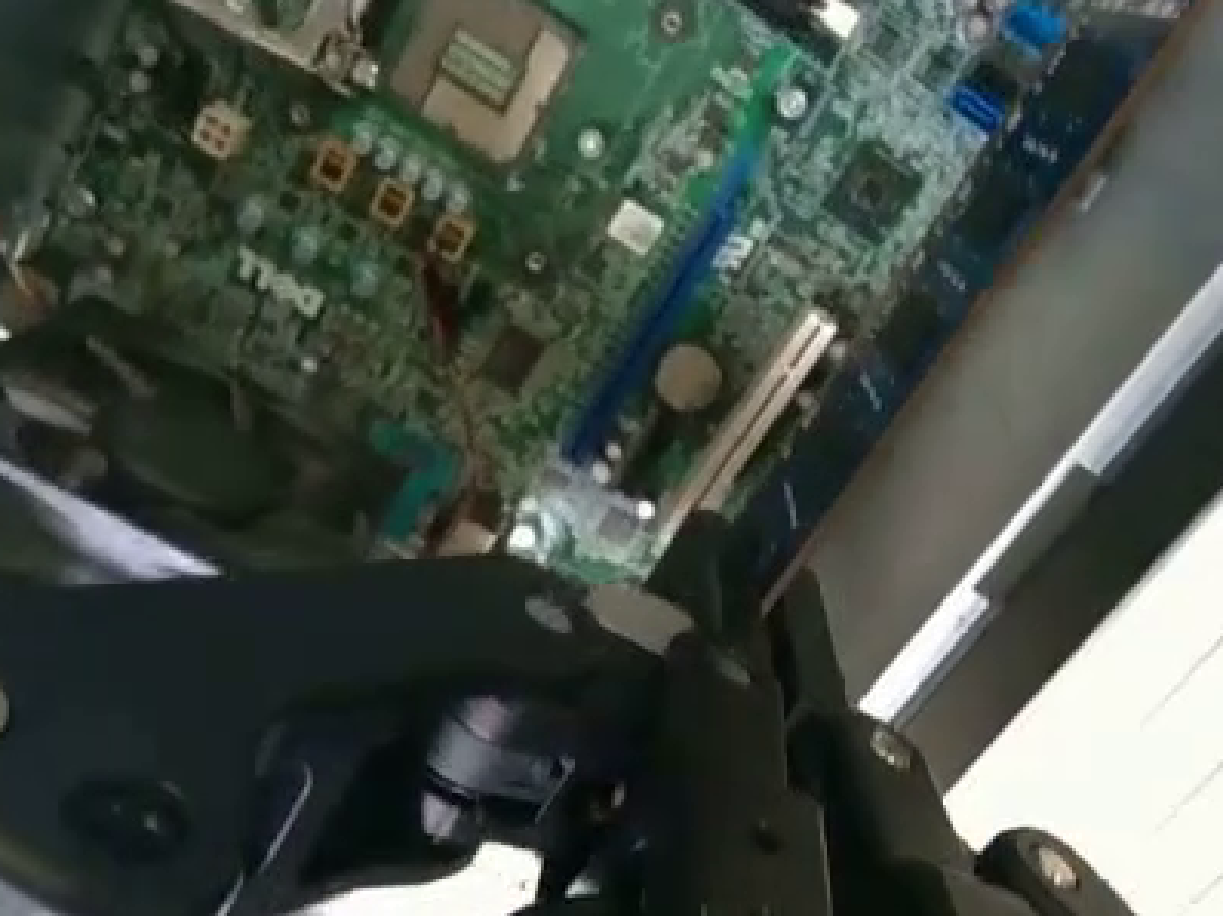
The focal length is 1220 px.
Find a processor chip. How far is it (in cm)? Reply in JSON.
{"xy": [483, 66], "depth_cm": 33.2}
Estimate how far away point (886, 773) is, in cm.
11.8
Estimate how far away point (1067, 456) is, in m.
0.231
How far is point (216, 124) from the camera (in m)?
0.329
